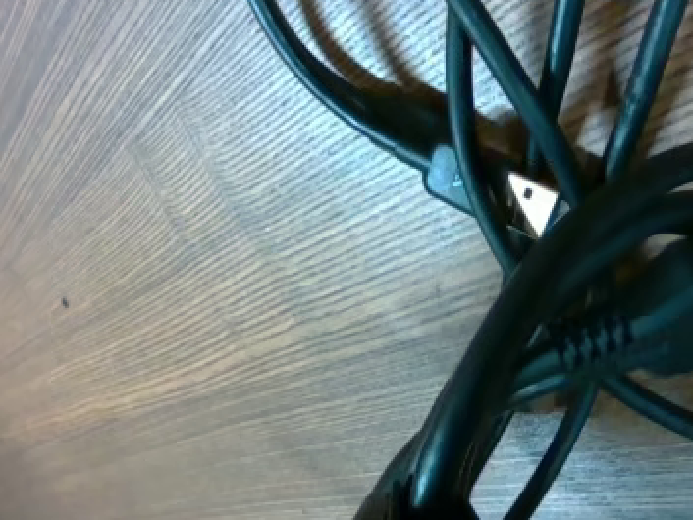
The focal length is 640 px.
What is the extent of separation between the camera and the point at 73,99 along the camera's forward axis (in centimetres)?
26.2

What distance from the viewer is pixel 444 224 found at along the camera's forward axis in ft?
0.555

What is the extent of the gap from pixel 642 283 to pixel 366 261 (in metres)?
0.104

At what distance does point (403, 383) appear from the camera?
20.2 centimetres

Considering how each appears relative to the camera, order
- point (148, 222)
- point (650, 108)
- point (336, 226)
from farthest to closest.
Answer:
point (148, 222), point (336, 226), point (650, 108)

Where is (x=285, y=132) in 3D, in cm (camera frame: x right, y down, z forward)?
(-1.7, -3.8, 19.5)

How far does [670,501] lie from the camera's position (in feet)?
0.504

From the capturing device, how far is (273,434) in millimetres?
263

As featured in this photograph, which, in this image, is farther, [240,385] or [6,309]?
[6,309]

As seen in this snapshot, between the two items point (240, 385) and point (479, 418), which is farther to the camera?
point (240, 385)

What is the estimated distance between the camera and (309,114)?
0.186 metres

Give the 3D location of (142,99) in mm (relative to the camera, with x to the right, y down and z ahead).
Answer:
(-70, -56, 234)

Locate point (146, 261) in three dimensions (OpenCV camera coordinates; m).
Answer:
(-0.081, 0.001, 0.275)

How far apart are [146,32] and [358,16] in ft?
0.290

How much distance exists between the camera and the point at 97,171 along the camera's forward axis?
0.893 ft

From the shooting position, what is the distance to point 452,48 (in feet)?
0.432

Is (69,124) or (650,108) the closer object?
(650,108)

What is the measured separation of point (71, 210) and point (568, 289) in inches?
10.19

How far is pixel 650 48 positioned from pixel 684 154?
2.9cm

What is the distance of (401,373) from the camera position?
0.201 metres

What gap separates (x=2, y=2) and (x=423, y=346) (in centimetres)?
21.5

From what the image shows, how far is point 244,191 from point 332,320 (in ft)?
0.170

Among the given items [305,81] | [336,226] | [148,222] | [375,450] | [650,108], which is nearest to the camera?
[650,108]
